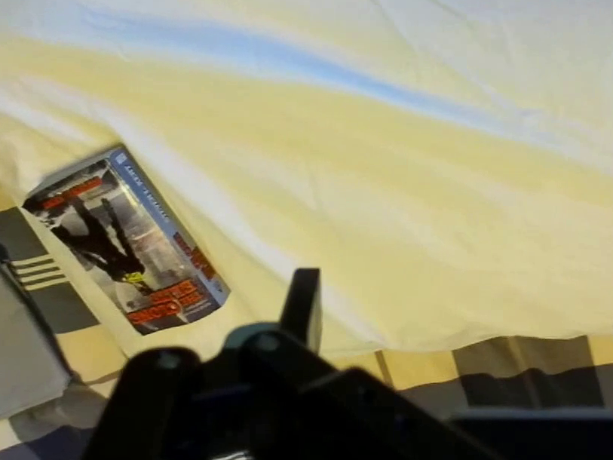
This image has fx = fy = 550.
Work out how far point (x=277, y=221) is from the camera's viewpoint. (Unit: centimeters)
47.7 cm
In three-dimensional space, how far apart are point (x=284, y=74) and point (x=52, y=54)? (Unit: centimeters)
20.1 cm
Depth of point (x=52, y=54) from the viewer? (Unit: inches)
18.7 in
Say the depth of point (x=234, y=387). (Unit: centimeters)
11.3 cm
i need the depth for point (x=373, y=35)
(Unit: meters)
0.385 m
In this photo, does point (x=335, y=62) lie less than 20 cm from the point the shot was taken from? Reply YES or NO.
NO
